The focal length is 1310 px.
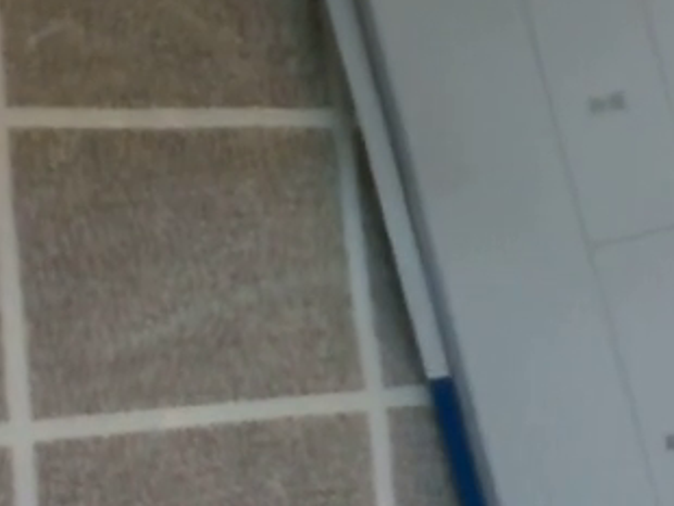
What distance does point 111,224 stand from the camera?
18.7cm

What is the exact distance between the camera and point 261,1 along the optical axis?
20.3cm

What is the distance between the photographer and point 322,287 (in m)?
0.199

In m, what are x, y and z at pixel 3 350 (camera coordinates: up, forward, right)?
(-0.013, 0.177, -0.045)

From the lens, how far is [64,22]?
0.189 m

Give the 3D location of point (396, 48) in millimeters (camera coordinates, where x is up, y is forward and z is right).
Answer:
(31, 201, 9)

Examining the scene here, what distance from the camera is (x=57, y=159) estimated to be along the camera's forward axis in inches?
7.27

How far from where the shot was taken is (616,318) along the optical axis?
0.669ft

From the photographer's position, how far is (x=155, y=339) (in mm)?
186

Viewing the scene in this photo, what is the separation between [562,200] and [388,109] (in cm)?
3.0

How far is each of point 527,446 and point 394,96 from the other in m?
0.057

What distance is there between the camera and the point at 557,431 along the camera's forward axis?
20.0 centimetres

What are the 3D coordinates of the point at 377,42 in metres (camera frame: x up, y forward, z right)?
(0.033, 0.201, 0.006)

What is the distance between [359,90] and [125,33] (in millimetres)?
37

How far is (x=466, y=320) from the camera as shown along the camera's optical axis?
200 millimetres

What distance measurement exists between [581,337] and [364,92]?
50 mm

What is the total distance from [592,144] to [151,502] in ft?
0.283

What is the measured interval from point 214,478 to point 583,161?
0.075 metres
